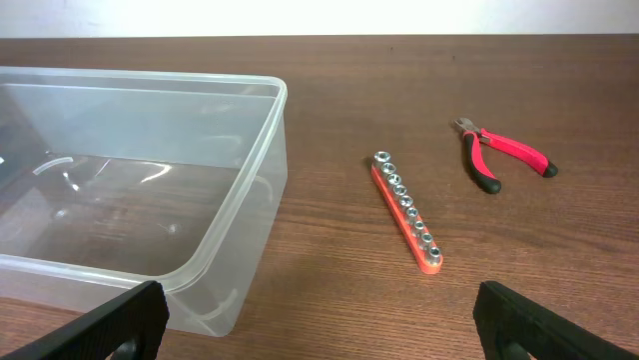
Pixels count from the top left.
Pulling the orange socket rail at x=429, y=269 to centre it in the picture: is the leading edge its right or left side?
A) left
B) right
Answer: A
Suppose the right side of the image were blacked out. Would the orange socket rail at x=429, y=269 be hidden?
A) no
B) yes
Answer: B
